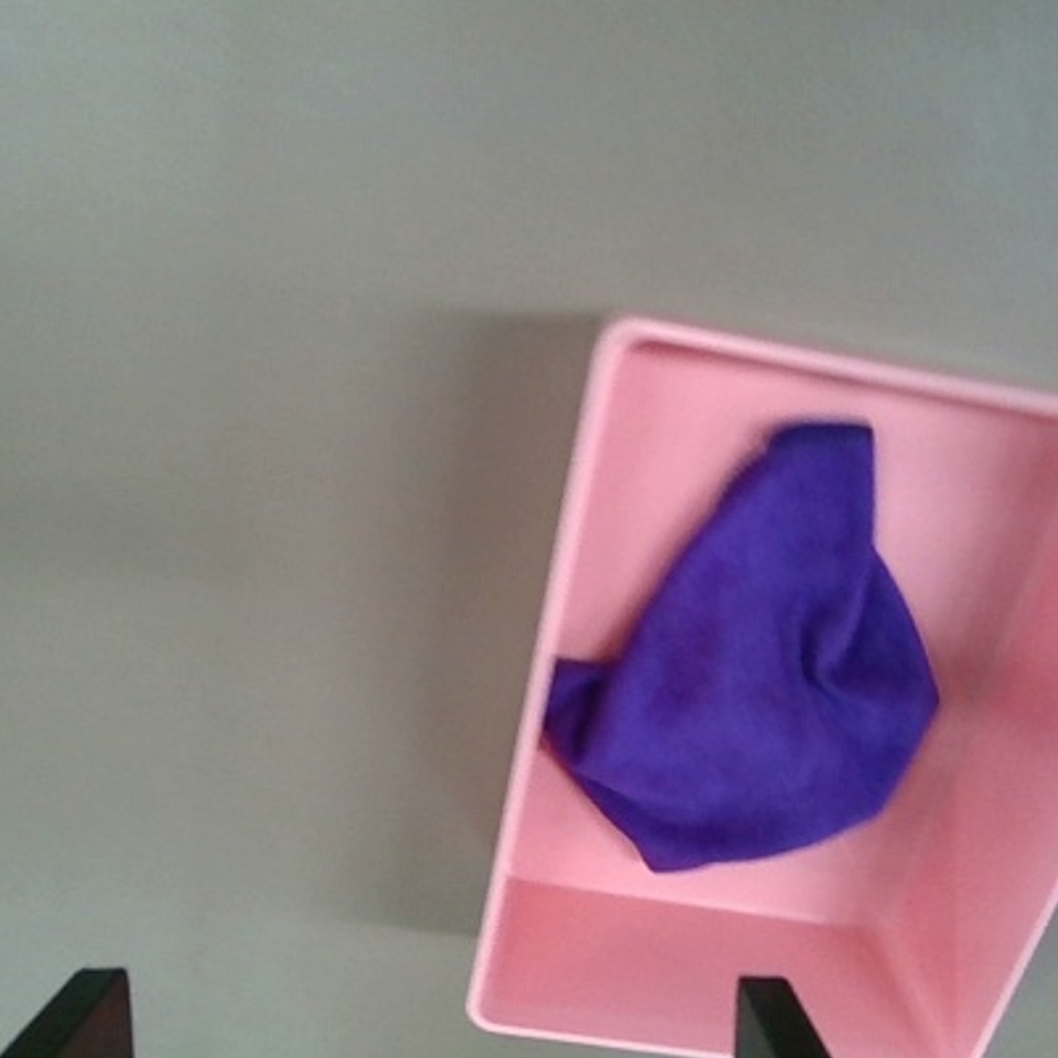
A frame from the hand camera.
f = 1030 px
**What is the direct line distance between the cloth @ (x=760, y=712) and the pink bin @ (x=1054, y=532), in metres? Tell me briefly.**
Measured point to point, the cloth @ (x=760, y=712) and the pink bin @ (x=1054, y=532) are 0.157 m apart.

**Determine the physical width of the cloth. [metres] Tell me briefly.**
The cloth is roughly 0.182 m across.

